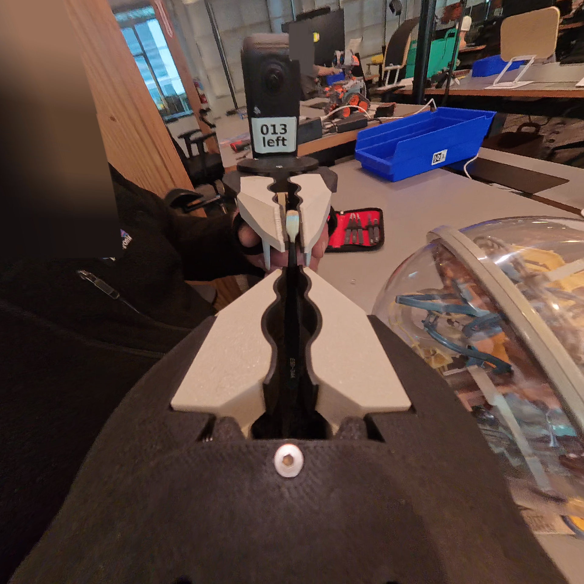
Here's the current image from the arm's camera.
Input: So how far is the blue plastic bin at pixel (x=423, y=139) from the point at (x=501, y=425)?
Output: Straight line: 27.8 in.
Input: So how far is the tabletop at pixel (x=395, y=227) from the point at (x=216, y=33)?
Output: Straight line: 235.1 in.
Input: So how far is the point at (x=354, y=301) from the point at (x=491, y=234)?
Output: Straight line: 9.7 in.
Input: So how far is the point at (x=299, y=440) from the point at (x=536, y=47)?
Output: Straight line: 100.0 in.
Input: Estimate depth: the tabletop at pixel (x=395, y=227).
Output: The depth is 20.6 in.
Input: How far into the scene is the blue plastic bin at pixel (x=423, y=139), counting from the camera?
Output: 24.4 in from the camera.
